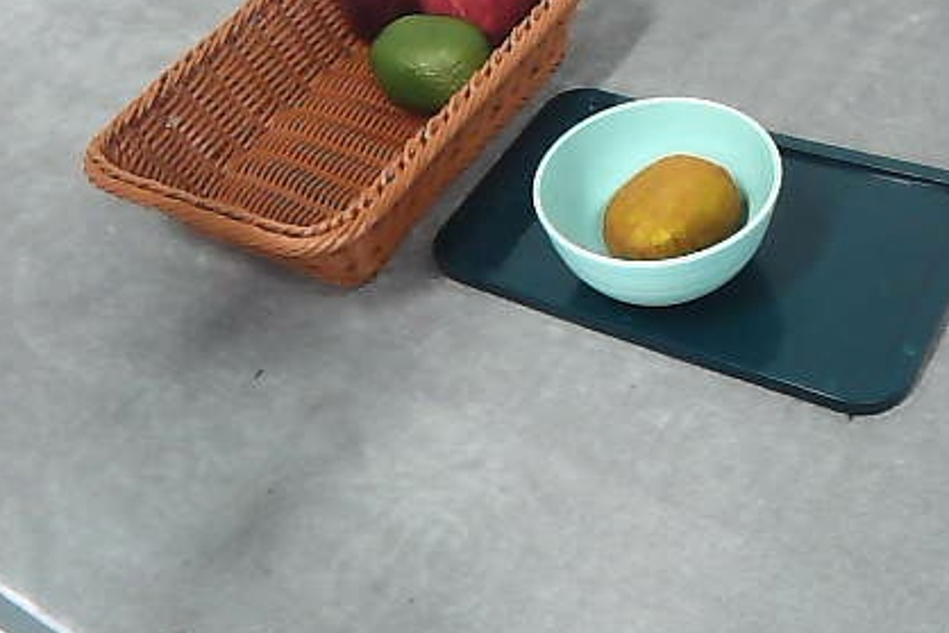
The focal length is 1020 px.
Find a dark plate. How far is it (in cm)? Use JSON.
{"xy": [859, 289], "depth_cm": 50.6}
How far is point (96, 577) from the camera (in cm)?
47.5
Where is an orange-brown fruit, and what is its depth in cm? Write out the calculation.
Pixel: (673, 209)
Edges: (604, 243), (732, 179)
Size in the image = √((732 - 604)² + (243 - 179)²) = 143 px
Physical size ≈ 7.0 cm
Distance from the camera = focal length · physical size / size in the image = 1020 · 7.0 / 143 = 49.9 cm
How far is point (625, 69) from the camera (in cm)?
64.3
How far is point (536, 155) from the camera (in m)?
0.604
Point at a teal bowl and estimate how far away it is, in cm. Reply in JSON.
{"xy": [650, 282], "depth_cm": 48.0}
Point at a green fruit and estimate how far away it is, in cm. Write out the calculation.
Pixel: (427, 60)
Edges: (386, 95), (461, 20)
Size in the image = √((461 - 386)² + (95 - 20)²) = 106 px
Physical size ≈ 6.2 cm
Distance from the camera = focal length · physical size / size in the image = 1020 · 6.2 / 106 = 59.7 cm
